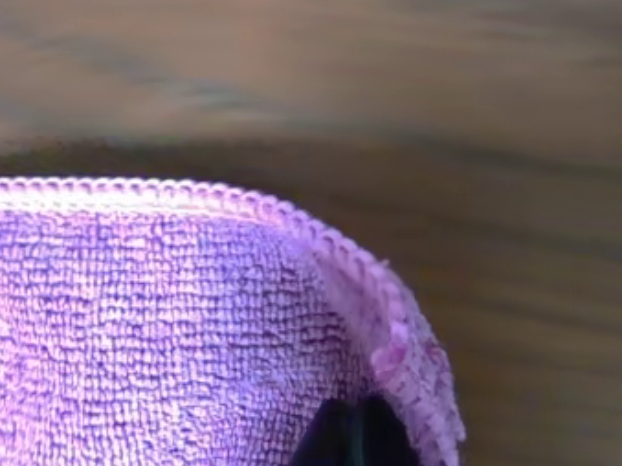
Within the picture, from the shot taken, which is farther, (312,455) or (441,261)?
(441,261)

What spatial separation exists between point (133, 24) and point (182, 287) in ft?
0.15

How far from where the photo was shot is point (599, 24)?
95 millimetres

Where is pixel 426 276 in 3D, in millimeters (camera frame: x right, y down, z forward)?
(20, 7, 101)

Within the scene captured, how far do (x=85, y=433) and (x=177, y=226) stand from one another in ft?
0.13

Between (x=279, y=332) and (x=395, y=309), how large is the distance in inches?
0.84

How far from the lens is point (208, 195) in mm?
103

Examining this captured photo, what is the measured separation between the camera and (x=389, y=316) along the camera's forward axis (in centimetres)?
9.3

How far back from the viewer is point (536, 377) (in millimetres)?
99

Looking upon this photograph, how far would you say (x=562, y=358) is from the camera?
0.10m

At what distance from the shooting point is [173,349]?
105 mm

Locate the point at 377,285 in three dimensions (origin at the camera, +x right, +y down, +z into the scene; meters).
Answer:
(0.011, 0.008, 0.094)

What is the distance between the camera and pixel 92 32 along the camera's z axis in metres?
0.11

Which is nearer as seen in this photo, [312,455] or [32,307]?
[312,455]

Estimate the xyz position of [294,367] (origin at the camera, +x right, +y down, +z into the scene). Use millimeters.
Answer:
(-3, 23, 102)

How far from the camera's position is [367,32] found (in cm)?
10.1

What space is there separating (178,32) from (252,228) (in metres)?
0.04

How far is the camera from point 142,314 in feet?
0.35

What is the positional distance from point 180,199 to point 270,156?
0.056ft

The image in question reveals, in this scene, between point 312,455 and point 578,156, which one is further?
point 578,156
